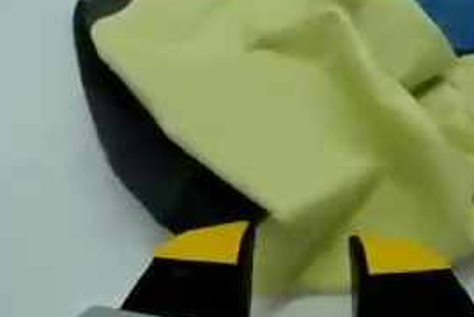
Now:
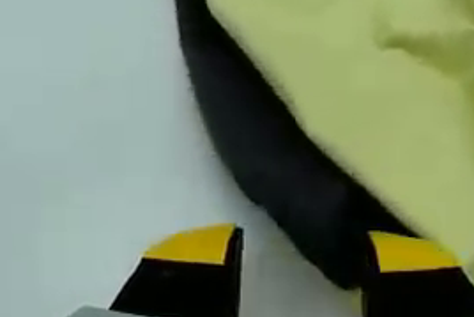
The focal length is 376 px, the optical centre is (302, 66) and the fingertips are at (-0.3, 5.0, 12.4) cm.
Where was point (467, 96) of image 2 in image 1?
[328, 75]
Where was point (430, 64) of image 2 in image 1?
[293, 56]
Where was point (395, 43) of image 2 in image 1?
[259, 45]
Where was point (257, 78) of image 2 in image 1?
[139, 108]
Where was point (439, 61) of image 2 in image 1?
[301, 50]
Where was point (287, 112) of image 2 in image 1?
[161, 131]
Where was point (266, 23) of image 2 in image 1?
[144, 57]
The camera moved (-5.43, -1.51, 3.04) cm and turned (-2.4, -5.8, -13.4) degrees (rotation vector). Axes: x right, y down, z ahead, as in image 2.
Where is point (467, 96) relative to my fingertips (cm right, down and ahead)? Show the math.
Match in image 1: (328, 75)
Lens distortion: too large to triangulate
Depth by eye ≈ 18.3 cm
Right of the camera ≈ 8.6 cm
Down from the camera ≈ 1.6 cm
From the fingertips = (right, down, depth) - fingertips = (8.6, 1.6, 18.3) - (-0.3, 5.0, 12.4) = (8.9, -3.4, 5.9) cm
Between the fingers? no
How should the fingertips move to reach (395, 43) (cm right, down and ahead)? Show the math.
Match in image 1: (259, 45)
Lens distortion: small
Without the rotation = (259, 45) rotated by (2.4, 5.8, 13.4) degrees = (305, 24)
Shift in x = 305 - 395 = -90 px
Pixels from centre = 305 - 302 = 3 px
Depth = (focal length × move right - pixels from centre × move ahead) / shift = (376 × (-5.43) - 3 × 3.04) / (-90) = (-2041.68 - 9.12) / (-90) = -2050.8 / (-90) = 22.8 cm
Right of the camera = (x - centre x) × depth / focal length = (395 - 302) × 22.8 / 376 = 5.6 cm
Down from the camera = (y - centre y) × depth / focal length = (43 - 66) × 22.8 / 376 = -1.4 cm
From the fingertips = (right, down, depth) - fingertips = (5.6, -1.4, 22.8) - (-0.3, 5.0, 12.4) = (5.9, -6.4, 10.4) cm
Between the fingers? no
